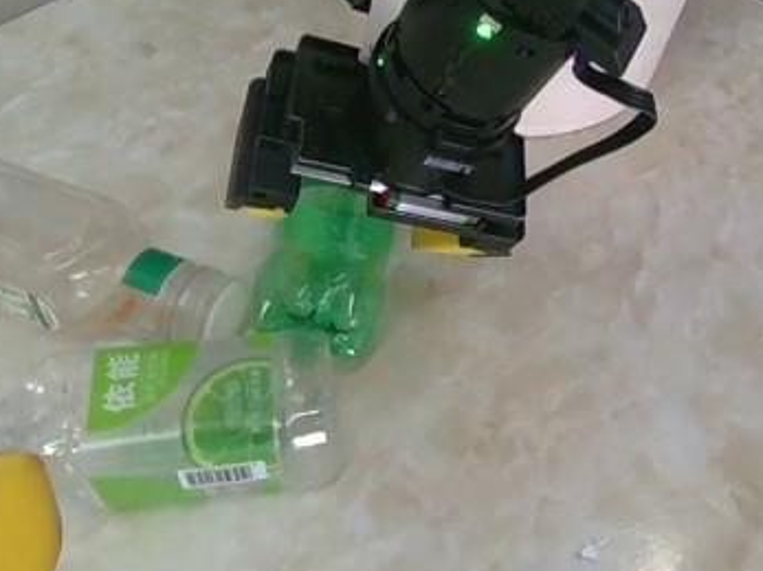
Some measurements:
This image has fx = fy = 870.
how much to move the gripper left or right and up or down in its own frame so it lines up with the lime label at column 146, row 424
Left 13.3 cm; down 15.9 cm
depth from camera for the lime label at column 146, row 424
33.8 cm
